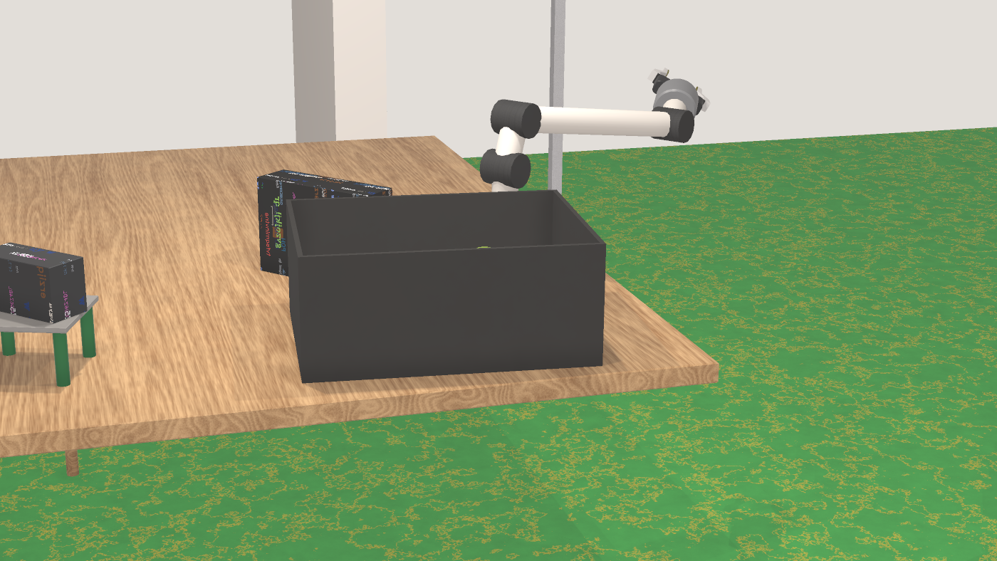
In this image, the depth of point (633, 430) is roughly 3.9 m.
The picture puts the box at pixel (41, 283) at a depth of 1.9 m.
Point (973, 475) lies at roughly 3.6 m from the camera.
Seen from the camera, of point (565, 283) and point (90, 279) the further one is point (90, 279).
